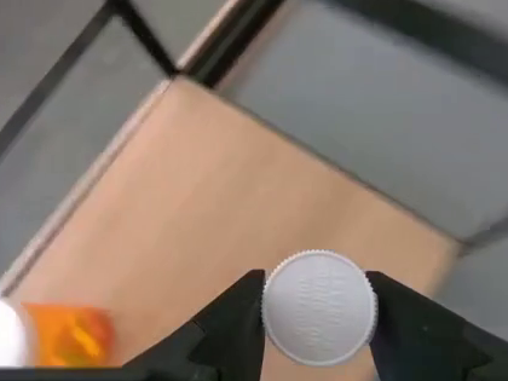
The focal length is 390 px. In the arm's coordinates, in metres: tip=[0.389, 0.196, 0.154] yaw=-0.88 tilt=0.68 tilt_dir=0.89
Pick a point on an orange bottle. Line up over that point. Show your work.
Orange bottle: pixel (59, 334)
Going straight down, the gripper lands at: (316, 287)
Offset right in the image ≈ -0.125 m
Offset up in the image ≈ -0.010 m
Image right, in the arm's axes = (cos(yaw), sin(yaw)) = (cos(-0.88), sin(-0.88)) = (0.637, -0.771)
Image up, in the arm's axes = (-sin(yaw), cos(yaw)) = (0.771, 0.637)
Move = offset right · image right + offset up · image up = -0.125 · (0.637, -0.771) + (-0.010) · (0.771, 0.637) = (-0.087, 0.090) m
Goal = tip + move = (0.389, 0.196) + (-0.087, 0.090) = (0.302, 0.286) m
Distance to move = √((-0.087)² + 0.090²) = 0.125 m
Already lined up (within 0.02 m)? 0.125 ≥ 0.02, so no
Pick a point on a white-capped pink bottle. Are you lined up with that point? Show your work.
White-capped pink bottle: pixel (318, 305)
Going straight down, the gripper lands at: (316, 287)
Offset right in the image ≈ 0.002 m
Offset up in the image ≈ -0.007 m
Image right, in the arm's axes = (cos(yaw), sin(yaw)) = (cos(-0.88), sin(-0.88)) = (0.637, -0.771)
Image up, in the arm's axes = (-sin(yaw), cos(yaw)) = (0.771, 0.637)
Move = offset right · image right + offset up · image up = 0.002 · (0.637, -0.771) + (-0.007) · (0.771, 0.637) = (-0.004, -0.006) m
Goal = tip + move = (0.389, 0.196) + (-0.004, -0.006) = (0.385, 0.190) m
Distance to move = √((-0.004)² + (-0.006)²) = 0.007 m
Lined up (within 0.02 m)? 0.007 < 0.02, so yes
